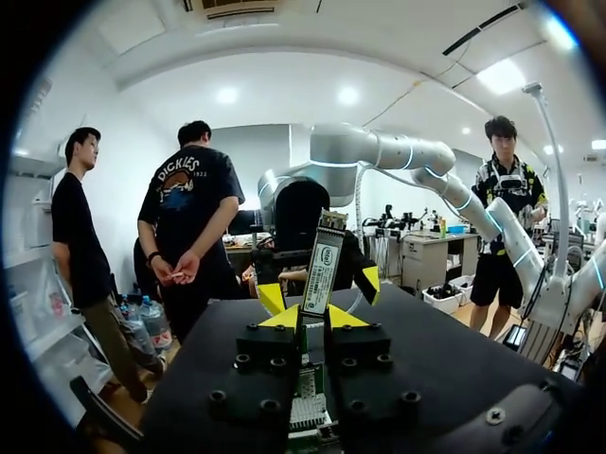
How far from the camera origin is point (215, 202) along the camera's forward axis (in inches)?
31.02

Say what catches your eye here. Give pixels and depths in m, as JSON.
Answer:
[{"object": "optical module", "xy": [323, 269], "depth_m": 0.096}]

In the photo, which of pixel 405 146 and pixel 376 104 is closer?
pixel 405 146

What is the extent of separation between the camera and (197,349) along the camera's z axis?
342 mm

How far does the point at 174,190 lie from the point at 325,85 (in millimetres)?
2096

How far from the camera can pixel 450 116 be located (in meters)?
2.198

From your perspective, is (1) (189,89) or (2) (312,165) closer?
(2) (312,165)

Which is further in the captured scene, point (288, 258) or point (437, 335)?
point (437, 335)

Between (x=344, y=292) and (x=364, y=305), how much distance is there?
0.393ft

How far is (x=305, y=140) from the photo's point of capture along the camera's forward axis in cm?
296.8

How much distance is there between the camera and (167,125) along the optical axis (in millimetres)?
2174

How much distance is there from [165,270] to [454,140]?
4.681 meters

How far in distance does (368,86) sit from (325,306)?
101.76 inches

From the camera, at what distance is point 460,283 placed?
6.062 feet

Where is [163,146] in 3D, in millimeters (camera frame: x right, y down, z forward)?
(-2307, -1319, 2223)

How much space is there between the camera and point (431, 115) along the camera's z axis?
7.574ft

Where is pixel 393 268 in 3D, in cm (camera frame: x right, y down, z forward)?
(100.8, 46.0, 232.6)

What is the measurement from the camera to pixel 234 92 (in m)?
1.873
